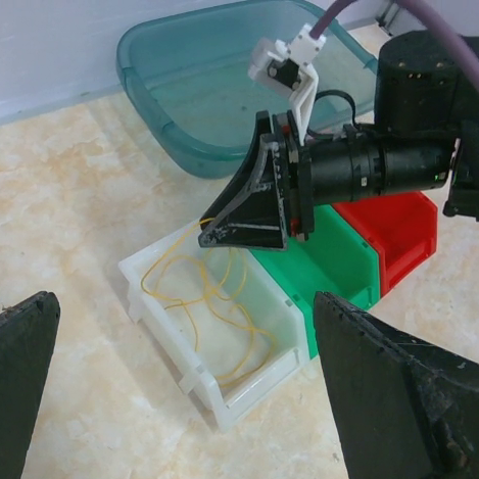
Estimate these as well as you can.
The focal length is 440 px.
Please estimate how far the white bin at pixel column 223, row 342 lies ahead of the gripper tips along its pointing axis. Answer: ~14.6cm
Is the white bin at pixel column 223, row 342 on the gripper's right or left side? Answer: right
